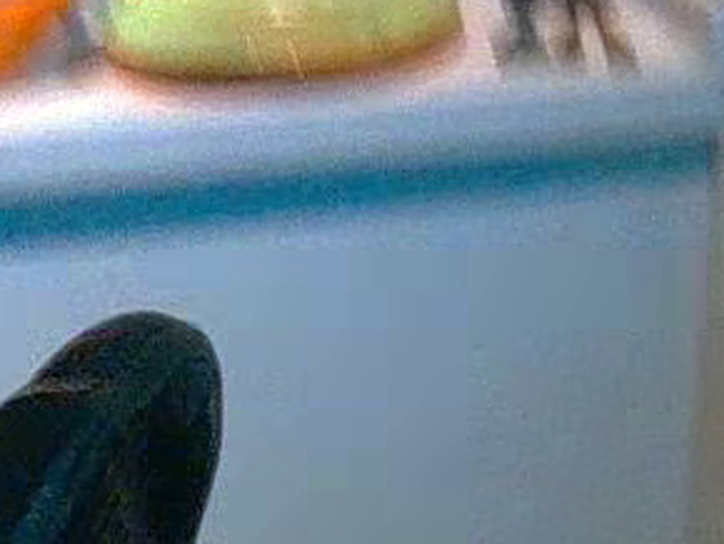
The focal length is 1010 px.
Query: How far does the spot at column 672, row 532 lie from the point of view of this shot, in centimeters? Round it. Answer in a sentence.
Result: Along the camera's viewing axis, the spot at column 672, row 532 is 70 cm out.
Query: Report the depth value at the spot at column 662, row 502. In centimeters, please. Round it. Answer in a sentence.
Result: The range from the camera to the spot at column 662, row 502 is 68 cm.
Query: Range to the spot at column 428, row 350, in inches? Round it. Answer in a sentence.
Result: Measured from the camera, the spot at column 428, row 350 is 24 in away.
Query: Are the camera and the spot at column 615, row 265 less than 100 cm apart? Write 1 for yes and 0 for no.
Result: 1
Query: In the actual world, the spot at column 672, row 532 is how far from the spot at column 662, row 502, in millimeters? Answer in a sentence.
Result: A straight line from the spot at column 672, row 532 to the spot at column 662, row 502 would be 32 mm long.
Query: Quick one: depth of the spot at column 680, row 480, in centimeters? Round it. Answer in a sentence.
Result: In this image, the depth of the spot at column 680, row 480 is roughly 67 cm.
